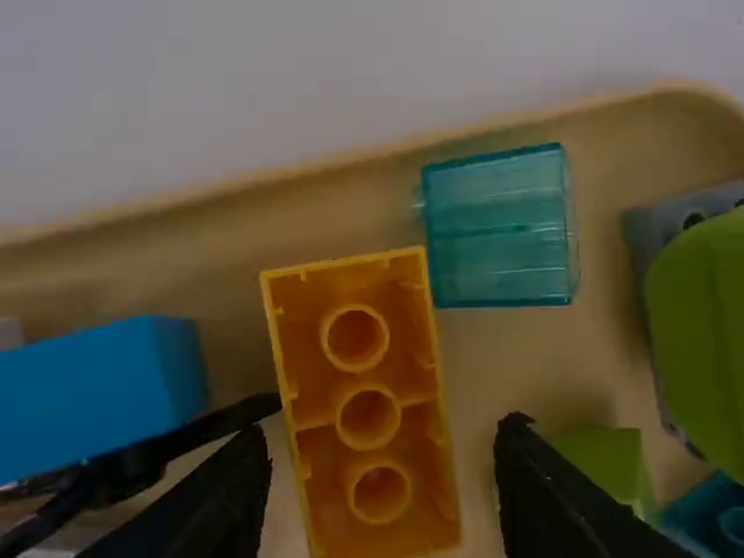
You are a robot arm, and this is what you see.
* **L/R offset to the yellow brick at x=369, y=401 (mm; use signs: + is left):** +3
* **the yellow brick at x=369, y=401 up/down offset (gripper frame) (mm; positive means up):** +14
